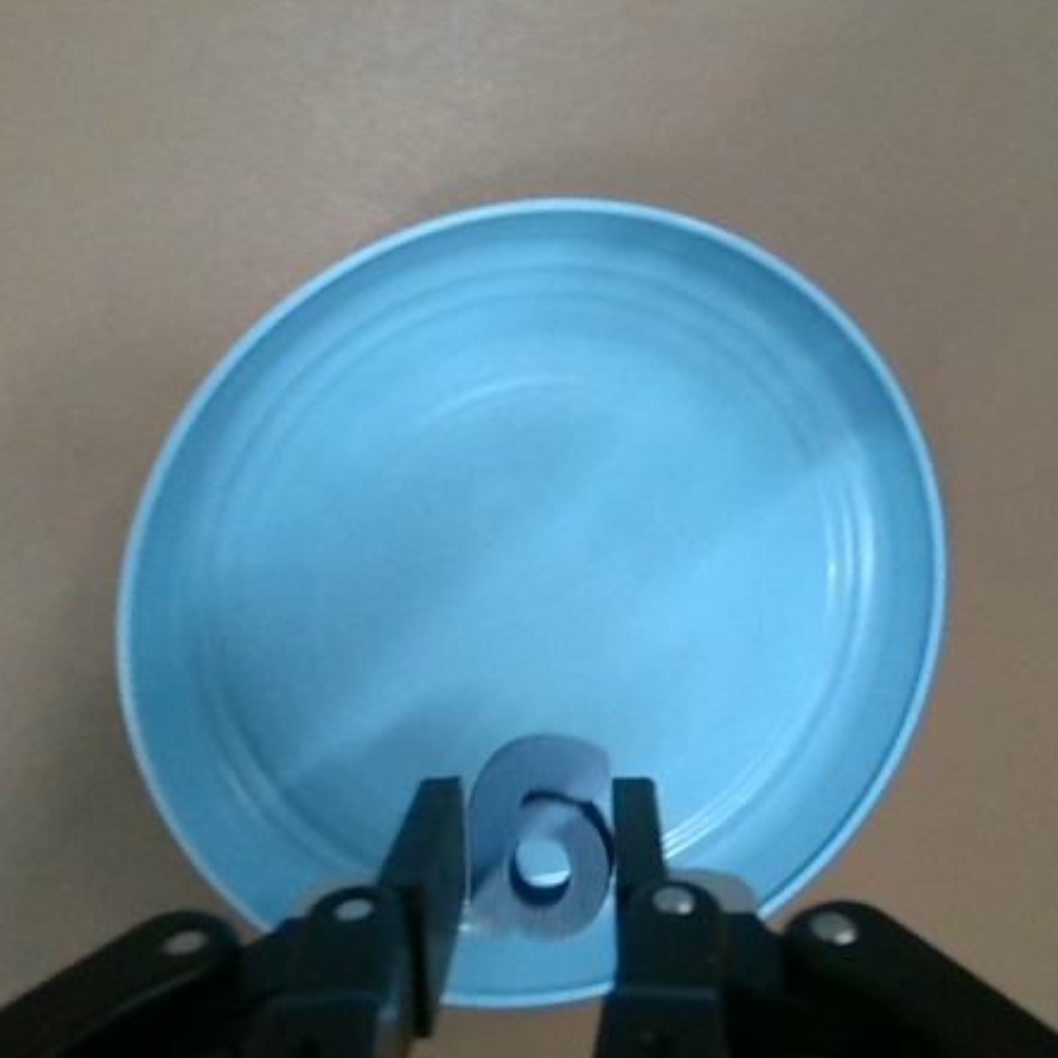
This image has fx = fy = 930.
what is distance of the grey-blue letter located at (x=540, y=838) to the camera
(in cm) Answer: 14.4 cm
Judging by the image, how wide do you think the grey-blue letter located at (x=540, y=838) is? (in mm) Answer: 23 mm
